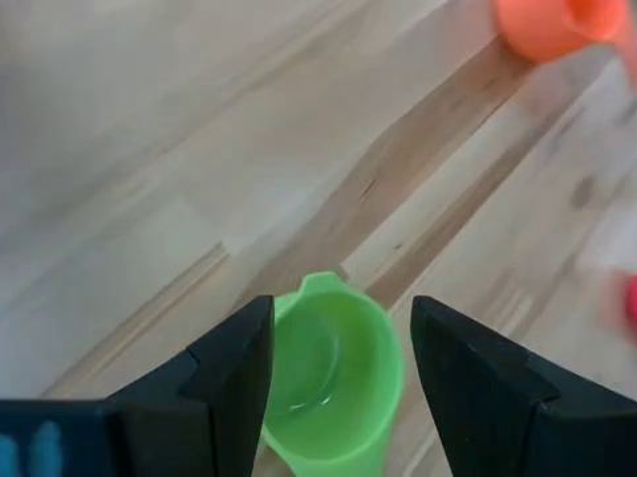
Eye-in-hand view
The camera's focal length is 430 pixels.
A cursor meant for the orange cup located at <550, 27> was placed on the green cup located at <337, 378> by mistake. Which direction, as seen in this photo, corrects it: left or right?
right
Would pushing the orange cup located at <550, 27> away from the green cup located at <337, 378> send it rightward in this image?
yes
